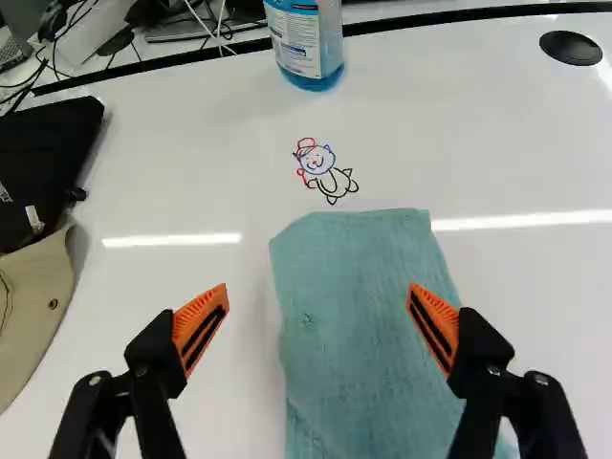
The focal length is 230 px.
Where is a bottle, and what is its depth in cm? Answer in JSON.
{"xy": [303, 44], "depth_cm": 29.2}
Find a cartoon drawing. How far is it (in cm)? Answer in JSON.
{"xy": [317, 160], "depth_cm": 29.9}
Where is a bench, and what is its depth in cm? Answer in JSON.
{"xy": [191, 191], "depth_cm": 30.4}
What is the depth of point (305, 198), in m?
0.279
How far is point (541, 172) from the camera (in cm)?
25.5
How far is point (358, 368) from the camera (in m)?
0.187
